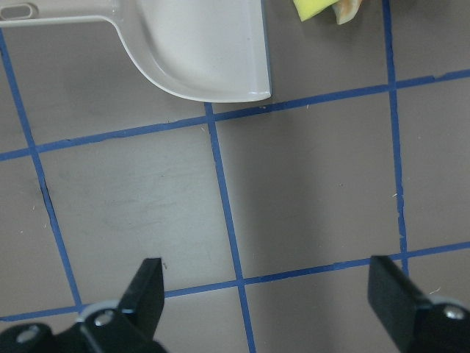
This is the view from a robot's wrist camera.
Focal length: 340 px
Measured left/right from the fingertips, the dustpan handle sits 24 cm to the left.
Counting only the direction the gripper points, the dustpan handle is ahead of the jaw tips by 21 cm.
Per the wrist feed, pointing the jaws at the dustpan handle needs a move up.
